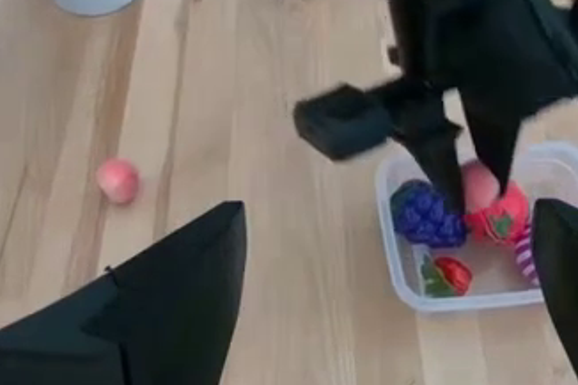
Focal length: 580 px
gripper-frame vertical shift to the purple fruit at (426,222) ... 16.1 cm down
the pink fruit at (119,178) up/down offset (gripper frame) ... 13.8 cm down
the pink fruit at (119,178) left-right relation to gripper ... left
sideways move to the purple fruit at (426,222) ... 5.8 cm to the right
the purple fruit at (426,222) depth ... 42.3 cm
